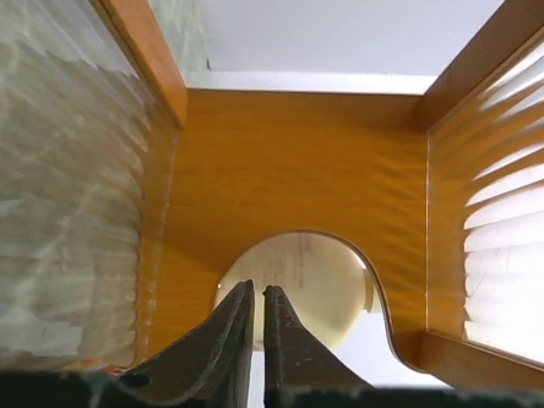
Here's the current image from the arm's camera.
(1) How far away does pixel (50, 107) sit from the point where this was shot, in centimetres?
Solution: 15.0 centimetres
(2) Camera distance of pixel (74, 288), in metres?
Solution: 0.169 metres
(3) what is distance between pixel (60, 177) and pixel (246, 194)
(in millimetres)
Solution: 117 millimetres
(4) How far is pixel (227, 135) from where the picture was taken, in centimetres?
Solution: 26.5 centimetres
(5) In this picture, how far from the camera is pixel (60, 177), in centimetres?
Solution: 15.8 centimetres
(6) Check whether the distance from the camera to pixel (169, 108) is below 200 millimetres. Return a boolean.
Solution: False
